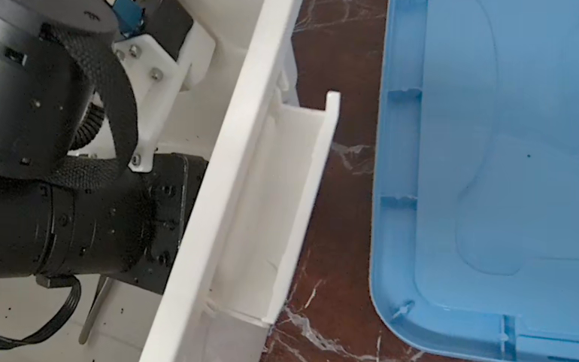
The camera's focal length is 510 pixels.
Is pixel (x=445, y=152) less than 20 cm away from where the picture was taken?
no

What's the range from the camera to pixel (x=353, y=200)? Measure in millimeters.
roughly 373 mm

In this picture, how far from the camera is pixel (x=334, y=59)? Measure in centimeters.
roughly 42.7 cm

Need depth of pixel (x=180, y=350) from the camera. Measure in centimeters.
roughly 17.4 cm

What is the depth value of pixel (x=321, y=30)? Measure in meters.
roughly 0.444 m

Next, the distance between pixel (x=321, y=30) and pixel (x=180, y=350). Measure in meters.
roughly 0.323 m

